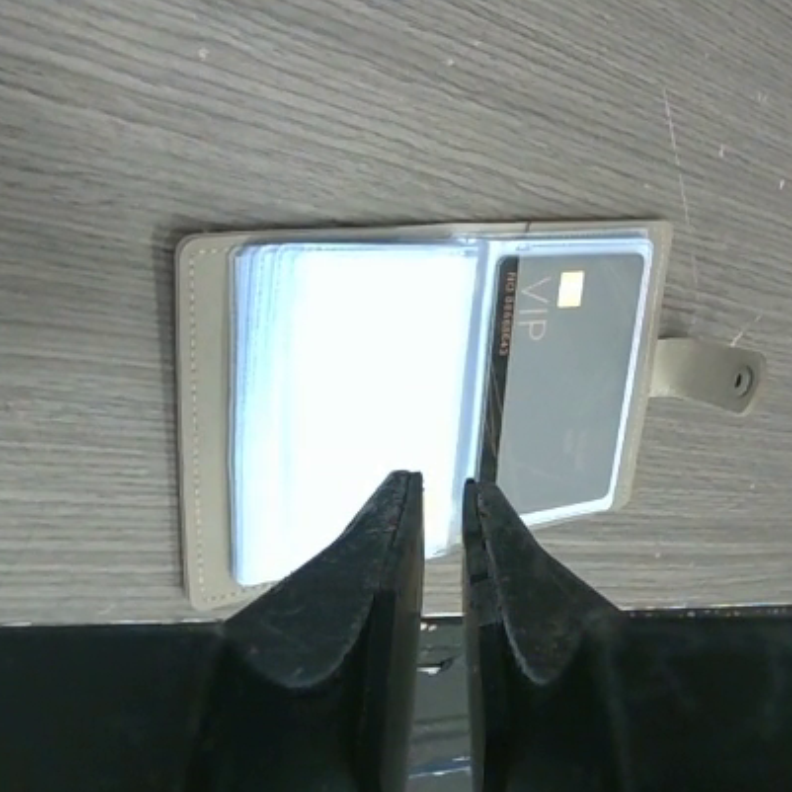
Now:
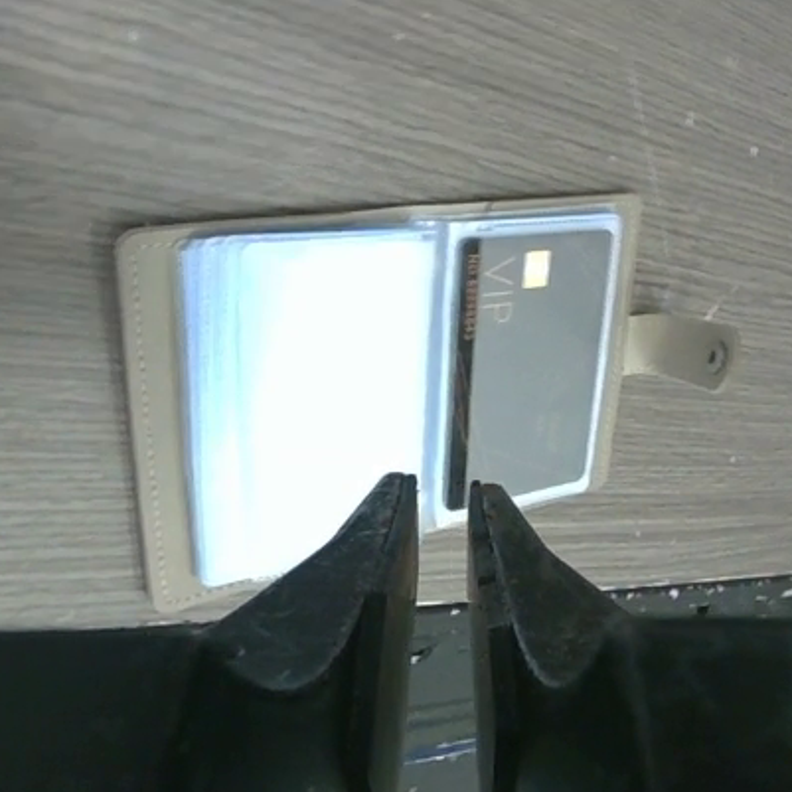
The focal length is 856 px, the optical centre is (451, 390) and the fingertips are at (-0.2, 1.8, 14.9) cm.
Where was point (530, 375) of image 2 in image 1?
[560, 392]
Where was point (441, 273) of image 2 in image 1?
[480, 289]
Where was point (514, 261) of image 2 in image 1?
[550, 281]
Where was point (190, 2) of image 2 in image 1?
[256, 22]
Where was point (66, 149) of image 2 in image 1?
[134, 156]
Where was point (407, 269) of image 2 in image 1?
[448, 283]
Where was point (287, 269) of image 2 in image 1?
[335, 278]
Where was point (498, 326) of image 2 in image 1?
[532, 343]
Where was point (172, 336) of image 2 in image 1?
[224, 339]
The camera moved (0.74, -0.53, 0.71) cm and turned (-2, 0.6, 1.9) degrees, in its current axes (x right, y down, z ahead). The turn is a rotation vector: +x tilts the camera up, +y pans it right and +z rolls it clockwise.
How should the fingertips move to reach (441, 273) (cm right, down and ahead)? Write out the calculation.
In image 1: (480, 289)
Lens distortion: small
Corrected for the turn = (480, 289) rotated by (2, -0.6, -1.9) degrees = (467, 258)
Shift in x = 467 - 441 = 26 px
Pixels from centre = 467 - 451 = 16 px
Depth = (focal length · move right - pixels from centre · move ahead) / shift = (856 · 0.74 - 16 · 0.71) / 26 = (633.44 - 11.36) / 26 = 622.08 / 26 = 23.9 cm
Right of the camera = (x - centre x) · depth / focal length = (441 - 451) · 23.9 / 856 = -0.3 cm
Down from the camera = (y - centre y) · depth / focal length = (273 - 390) · 23.9 / 856 = -3.3 cm
From the fingertips = (right, down, depth) - fingertips = (-0.3, -3.3, 23.9) - (-0.2, 1.8, 14.9) = (-0.1, -5.1, 9.0) cm
Between the fingers? no
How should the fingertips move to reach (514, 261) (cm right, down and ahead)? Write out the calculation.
In image 1: (550, 281)
Lens distortion: small
Corrected for the turn = (550, 281) rotated by (2, -0.6, -1.9) degrees = (537, 248)
Shift in x = 537 - 514 = 23 px
Pixels from centre = 537 - 451 = 86 px
Depth = (focal length · move right - pixels from centre · move ahead) / shift = (856 · 0.74 - 86 · 0.71) / 23 = (633.44 - 61.06) / 23 = 572.38 / 23 = 24.9 cm
Right of the camera = (x - centre x) · depth / focal length = (514 - 451) · 24.9 / 856 = 1.8 cm
Down from the camera = (y - centre y) · depth / focal length = (261 - 390) · 24.9 / 856 = -3.8 cm
From the fingertips = (right, down, depth) - fingertips = (1.8, -3.8, 24.9) - (-0.2, 1.8, 14.9) = (2.0, -5.6, 10.0) cm
Between the fingers? no
